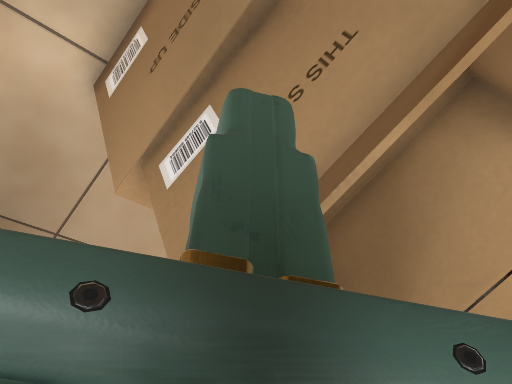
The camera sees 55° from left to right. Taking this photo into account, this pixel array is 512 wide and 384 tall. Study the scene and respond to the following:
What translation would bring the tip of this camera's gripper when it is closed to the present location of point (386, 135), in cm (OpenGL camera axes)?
(4.6, -0.3, -1.6)

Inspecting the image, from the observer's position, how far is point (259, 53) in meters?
0.41

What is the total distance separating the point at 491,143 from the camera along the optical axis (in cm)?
50.4

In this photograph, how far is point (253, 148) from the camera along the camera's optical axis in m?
0.12

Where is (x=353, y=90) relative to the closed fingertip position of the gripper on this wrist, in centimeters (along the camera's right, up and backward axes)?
(6.3, 4.3, -16.0)

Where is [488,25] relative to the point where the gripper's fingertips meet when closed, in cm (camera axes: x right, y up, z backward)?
(8.1, 3.5, -1.7)

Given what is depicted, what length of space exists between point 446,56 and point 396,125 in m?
0.07

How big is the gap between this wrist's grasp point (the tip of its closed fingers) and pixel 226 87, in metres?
0.29

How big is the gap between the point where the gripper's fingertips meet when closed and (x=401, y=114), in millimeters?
62

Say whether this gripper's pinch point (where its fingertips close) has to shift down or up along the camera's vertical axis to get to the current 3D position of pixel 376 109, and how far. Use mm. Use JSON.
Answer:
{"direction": "up", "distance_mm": 27}

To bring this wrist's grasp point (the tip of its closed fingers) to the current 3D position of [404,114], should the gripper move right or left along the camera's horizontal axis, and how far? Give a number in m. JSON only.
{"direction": "right", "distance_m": 0.053}

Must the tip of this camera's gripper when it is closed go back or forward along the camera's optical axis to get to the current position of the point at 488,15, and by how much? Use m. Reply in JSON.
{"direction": "forward", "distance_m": 0.046}

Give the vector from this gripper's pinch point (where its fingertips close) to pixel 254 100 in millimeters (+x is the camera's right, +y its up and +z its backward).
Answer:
(0, 4, 11)

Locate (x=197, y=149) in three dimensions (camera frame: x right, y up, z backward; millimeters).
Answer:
(-50, 36, -416)

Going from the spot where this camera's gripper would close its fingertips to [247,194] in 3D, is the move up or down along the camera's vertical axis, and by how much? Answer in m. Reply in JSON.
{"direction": "down", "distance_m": 0.023}

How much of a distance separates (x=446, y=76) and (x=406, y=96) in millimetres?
66

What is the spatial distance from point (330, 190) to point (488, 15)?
9.8 cm

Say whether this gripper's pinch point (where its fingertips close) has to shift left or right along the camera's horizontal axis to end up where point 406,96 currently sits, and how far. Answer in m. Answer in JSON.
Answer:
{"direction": "right", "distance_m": 0.070}

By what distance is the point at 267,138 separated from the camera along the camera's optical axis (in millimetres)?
125

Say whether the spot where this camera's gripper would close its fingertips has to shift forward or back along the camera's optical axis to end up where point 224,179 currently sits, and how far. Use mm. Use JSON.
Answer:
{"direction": "back", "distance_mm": 45}
